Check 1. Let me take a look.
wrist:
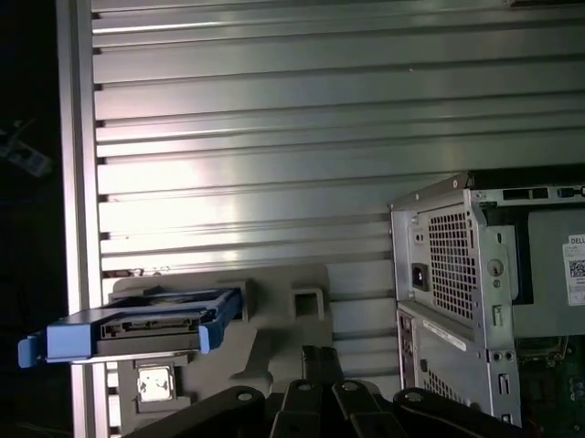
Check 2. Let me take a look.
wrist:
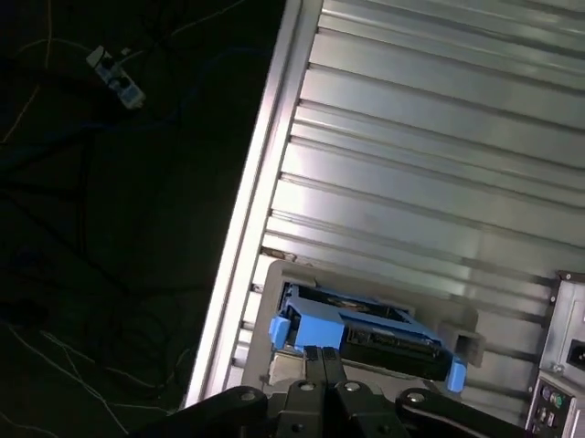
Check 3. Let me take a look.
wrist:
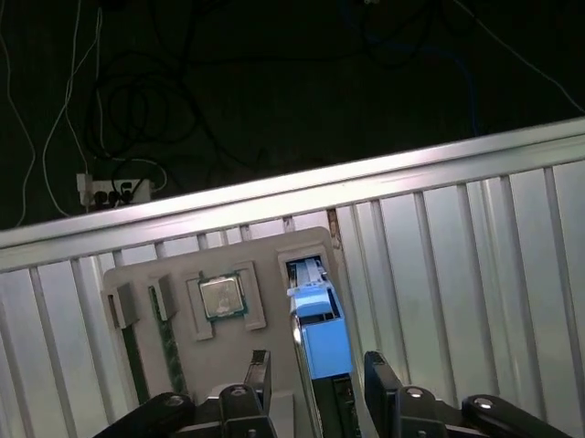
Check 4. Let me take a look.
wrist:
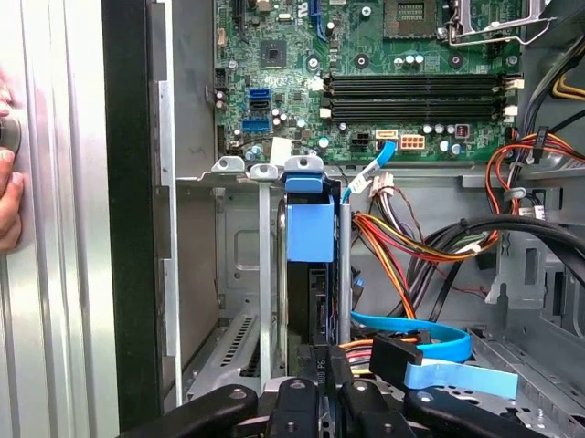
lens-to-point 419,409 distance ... 10.3 centimetres
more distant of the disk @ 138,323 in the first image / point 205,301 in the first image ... point 205,301 in the first image
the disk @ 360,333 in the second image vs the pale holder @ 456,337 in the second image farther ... the pale holder
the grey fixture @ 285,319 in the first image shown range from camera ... 36.5 centimetres
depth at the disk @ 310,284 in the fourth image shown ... 17.1 centimetres
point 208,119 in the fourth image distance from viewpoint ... 29.1 centimetres
